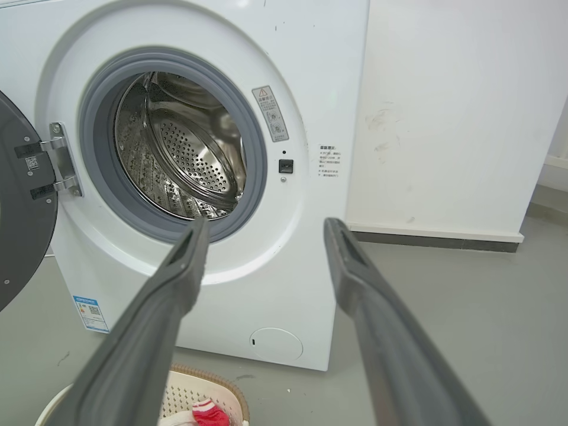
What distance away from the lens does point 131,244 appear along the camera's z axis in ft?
1.885

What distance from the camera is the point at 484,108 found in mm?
898

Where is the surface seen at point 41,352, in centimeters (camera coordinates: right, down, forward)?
(-61.3, 35.5, 67.5)

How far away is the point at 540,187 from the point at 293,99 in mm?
1566

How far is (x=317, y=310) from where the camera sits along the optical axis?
56.0 cm

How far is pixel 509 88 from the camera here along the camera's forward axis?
866mm

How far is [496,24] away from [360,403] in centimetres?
101.1

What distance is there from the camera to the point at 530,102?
875 mm

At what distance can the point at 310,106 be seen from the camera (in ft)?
1.303

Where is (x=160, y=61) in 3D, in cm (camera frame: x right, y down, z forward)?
(-18.0, -22.1, 40.7)

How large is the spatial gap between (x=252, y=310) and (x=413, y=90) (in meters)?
0.784

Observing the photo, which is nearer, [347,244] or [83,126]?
[347,244]

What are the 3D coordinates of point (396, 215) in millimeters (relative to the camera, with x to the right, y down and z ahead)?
(397, 9, 1080)

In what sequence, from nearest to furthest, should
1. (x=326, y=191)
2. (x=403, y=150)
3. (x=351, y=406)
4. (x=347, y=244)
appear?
1. (x=347, y=244)
2. (x=326, y=191)
3. (x=351, y=406)
4. (x=403, y=150)

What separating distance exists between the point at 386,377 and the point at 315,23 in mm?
395

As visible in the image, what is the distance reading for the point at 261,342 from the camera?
0.625 meters

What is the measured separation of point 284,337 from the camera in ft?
1.993

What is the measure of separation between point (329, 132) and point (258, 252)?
24.9 cm

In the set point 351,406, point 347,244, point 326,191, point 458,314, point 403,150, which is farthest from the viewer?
point 403,150

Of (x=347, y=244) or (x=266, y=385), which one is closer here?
(x=347, y=244)

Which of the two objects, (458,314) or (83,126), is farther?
(458,314)

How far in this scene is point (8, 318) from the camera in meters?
0.768

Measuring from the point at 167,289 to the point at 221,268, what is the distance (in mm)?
502
